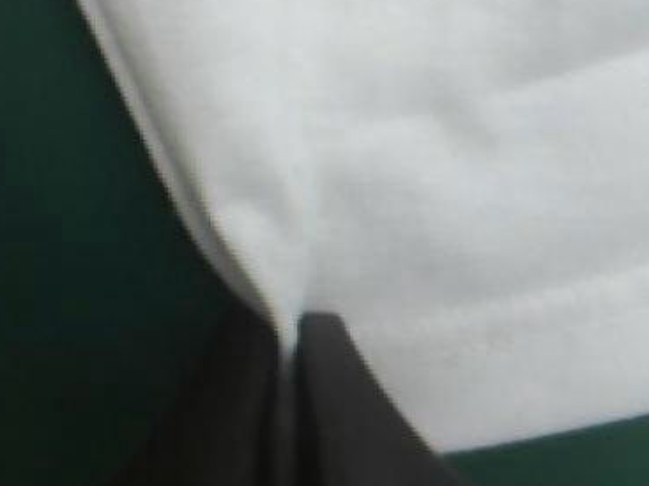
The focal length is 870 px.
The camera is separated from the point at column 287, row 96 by 11cm.
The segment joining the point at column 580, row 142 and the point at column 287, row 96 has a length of 4cm.
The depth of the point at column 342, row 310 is 12cm.
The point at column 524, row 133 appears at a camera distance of 12cm.
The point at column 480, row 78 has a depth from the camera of 12cm.
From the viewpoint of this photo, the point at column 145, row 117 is 11cm away.
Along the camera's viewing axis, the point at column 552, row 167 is 12cm out.
